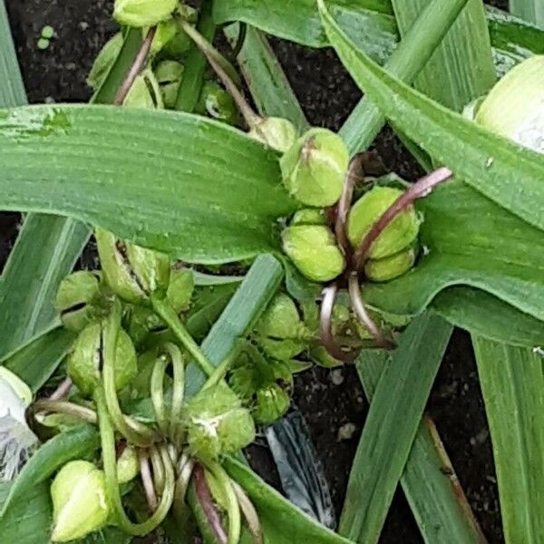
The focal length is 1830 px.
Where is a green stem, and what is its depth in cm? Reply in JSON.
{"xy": [114, 481], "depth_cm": 20.7}
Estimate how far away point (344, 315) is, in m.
0.233
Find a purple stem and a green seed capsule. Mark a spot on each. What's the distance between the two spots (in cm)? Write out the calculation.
Purple stem: at (397, 209), depth: about 20.8 cm
Green seed capsule: at (78, 501), depth: about 20.4 cm
Gap in the image plane: about 4.9 cm
Depth gap = 20.8 - 20.4 = 0.4 cm
Distance = sqrt(gap in the image plane^2 + depth gap^2) = sqrt(4.9^2 + 0.4^2) = 4.9 cm
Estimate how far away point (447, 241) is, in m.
0.212
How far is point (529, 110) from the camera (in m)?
0.209
